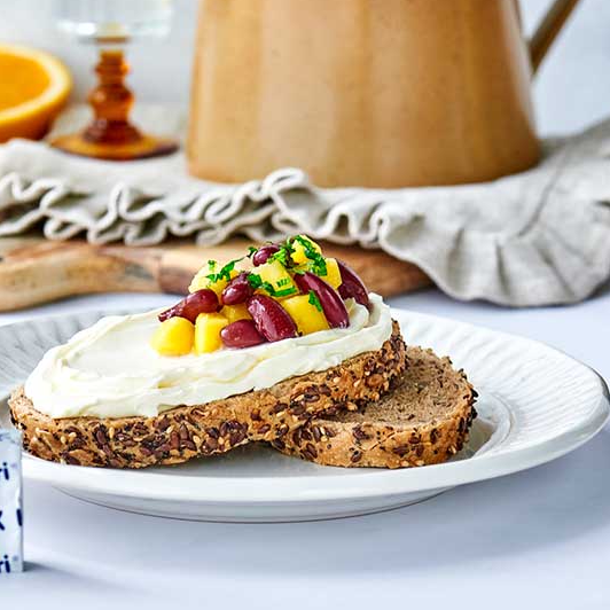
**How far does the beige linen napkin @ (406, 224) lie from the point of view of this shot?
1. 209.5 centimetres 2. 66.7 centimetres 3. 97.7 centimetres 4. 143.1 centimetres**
3. 97.7 centimetres

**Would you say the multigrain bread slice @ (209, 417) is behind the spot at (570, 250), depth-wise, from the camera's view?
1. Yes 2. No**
2. No

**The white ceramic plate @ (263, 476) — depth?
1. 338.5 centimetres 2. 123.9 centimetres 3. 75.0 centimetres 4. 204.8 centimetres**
3. 75.0 centimetres

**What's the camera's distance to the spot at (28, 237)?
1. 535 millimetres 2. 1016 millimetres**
2. 1016 millimetres

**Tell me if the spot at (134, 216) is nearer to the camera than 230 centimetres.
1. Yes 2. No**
1. Yes

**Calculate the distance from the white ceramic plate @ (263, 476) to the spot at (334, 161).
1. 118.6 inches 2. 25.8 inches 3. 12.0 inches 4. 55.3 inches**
3. 12.0 inches

